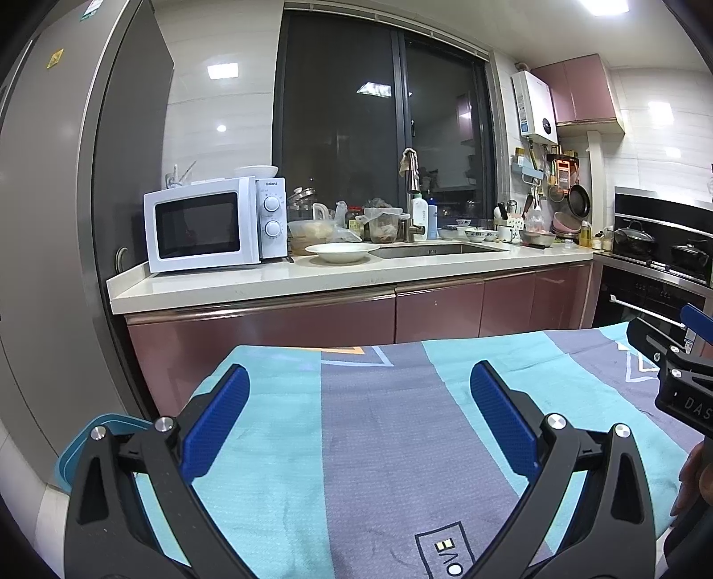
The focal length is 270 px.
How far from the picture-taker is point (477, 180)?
1634 millimetres

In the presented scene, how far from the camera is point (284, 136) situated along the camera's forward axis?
111.8 centimetres

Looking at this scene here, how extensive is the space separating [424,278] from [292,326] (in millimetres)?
370

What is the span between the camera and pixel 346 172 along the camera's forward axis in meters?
1.274

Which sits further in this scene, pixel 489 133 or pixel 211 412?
pixel 489 133

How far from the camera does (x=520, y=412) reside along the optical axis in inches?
2.80

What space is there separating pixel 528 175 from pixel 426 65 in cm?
98.1

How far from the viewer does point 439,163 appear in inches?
58.57

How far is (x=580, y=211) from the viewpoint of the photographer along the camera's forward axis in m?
1.514

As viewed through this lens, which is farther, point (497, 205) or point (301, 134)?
point (497, 205)

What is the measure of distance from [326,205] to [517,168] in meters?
1.249

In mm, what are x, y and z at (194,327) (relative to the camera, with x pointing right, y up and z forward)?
(-383, -92, 549)

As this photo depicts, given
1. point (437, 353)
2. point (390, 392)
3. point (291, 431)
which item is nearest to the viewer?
point (291, 431)

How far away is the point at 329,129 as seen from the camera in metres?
1.188

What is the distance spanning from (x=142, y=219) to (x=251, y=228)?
429 mm

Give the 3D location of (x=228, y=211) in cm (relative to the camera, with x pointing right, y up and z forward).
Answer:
(-35.5, 20.9, 66.6)

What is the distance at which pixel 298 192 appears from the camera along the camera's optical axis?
1046 millimetres
